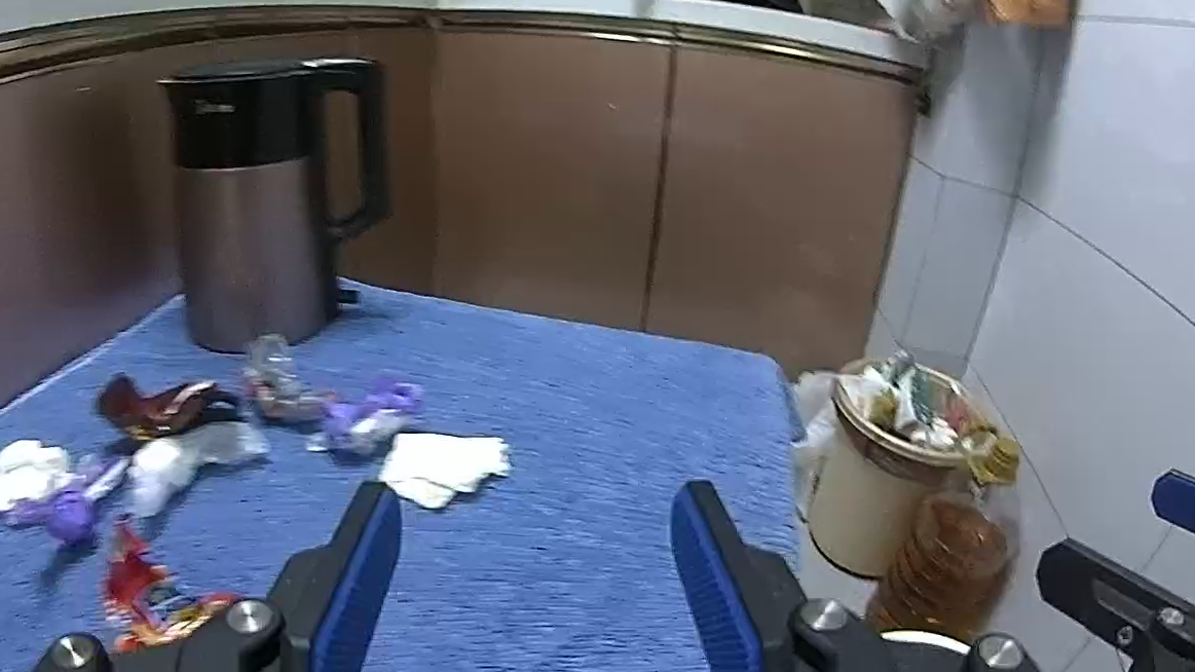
Query: Need depth of the white tissue at (428, 469) from the camera. Measure in metres.
Result: The depth is 0.374 meters.
Query: Roughly how long would you say the white tissue at (428, 469) is? Measure in metres.
Result: Best guess, 0.077 meters.
